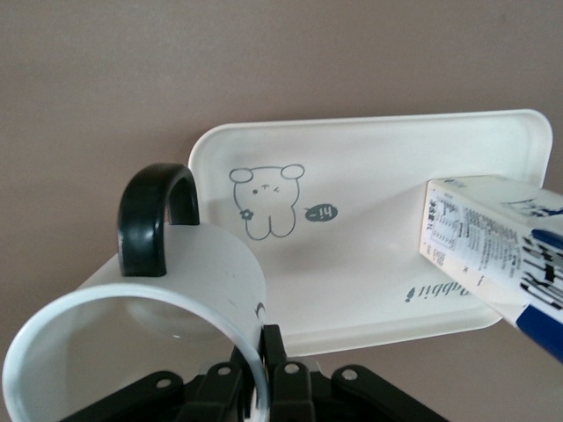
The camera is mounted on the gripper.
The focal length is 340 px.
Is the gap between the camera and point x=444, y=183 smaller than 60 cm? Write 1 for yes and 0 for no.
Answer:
1
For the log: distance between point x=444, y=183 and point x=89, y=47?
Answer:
Approximately 287 mm
